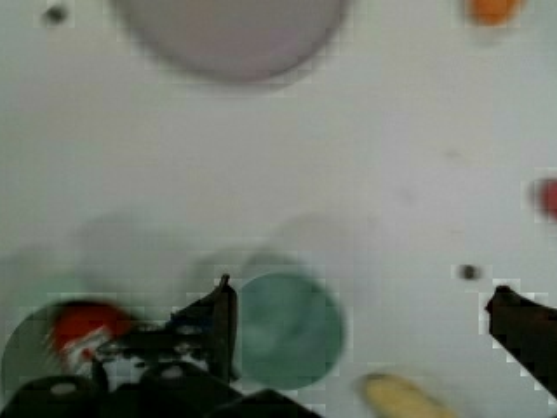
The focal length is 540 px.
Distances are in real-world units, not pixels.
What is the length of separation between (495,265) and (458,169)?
0.331ft

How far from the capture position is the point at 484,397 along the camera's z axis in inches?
21.21

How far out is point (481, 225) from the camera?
54.0 cm

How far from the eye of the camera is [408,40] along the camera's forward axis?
0.542 meters

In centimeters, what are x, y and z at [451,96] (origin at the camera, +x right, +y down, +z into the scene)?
(17.3, -11.2, 54.3)

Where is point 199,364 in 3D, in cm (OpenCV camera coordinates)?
(-1.6, 3.2, 10.9)

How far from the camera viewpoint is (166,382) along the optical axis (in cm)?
9.9

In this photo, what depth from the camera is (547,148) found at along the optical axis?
21.43 inches

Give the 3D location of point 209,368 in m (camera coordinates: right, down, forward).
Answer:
(-0.014, 0.033, 0.111)

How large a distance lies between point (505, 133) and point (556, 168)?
0.060 m

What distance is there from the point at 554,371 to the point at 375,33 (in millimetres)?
455

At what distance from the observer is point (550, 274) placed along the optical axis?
542 mm

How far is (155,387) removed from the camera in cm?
9.8

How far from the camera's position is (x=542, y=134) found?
0.545 metres

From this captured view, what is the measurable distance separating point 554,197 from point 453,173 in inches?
3.96

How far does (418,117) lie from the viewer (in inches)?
21.33
